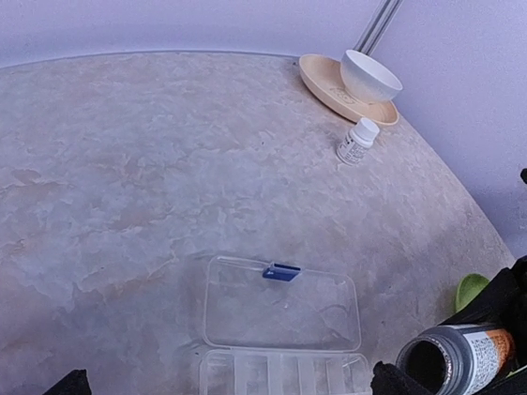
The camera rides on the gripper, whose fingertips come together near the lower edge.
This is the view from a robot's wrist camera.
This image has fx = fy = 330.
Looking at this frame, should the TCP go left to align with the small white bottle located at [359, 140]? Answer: no
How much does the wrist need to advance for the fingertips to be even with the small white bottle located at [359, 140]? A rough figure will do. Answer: 12 inches
